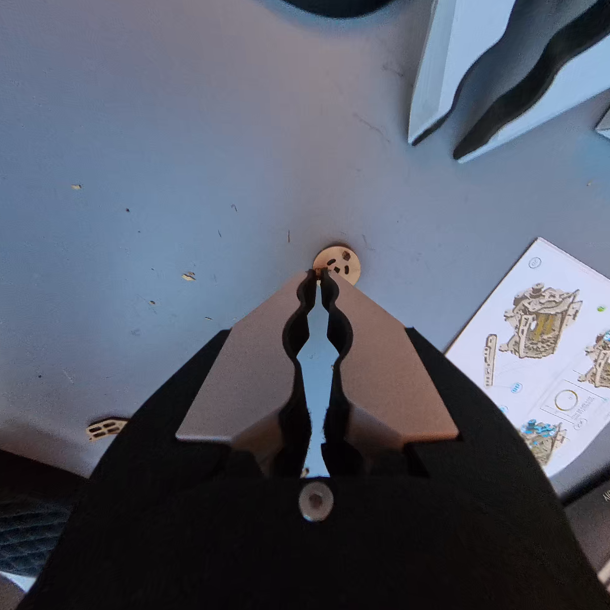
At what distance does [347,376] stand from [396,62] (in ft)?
0.437

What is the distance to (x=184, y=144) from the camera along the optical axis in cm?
13.8

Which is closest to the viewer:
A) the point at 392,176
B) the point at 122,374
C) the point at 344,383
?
the point at 344,383

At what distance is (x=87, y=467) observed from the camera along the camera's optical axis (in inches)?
9.31

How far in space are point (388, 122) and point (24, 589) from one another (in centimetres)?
50.1

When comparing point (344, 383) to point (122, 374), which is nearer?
point (344, 383)

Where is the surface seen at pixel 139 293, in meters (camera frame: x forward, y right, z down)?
(0.172, -0.094, -0.007)

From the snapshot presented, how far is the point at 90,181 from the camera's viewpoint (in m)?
0.147

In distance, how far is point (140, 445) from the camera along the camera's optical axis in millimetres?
65

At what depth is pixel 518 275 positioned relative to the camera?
159mm

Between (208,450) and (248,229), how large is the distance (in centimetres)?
11.5

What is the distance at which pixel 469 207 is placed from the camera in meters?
0.145

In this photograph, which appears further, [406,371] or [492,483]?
[406,371]

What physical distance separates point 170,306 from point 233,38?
0.133m

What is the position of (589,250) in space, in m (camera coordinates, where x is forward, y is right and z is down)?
(0.152, 0.158, -0.030)

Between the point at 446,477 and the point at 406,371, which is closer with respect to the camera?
the point at 446,477

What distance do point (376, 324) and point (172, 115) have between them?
0.130 metres

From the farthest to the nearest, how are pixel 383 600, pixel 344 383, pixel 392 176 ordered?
1. pixel 392 176
2. pixel 344 383
3. pixel 383 600

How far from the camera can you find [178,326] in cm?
18.1

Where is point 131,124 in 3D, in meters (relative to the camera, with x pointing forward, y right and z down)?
(0.135, -0.078, -0.082)

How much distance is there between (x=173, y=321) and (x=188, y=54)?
13.1 centimetres

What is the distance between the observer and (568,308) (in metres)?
0.167

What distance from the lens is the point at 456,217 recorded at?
148 millimetres
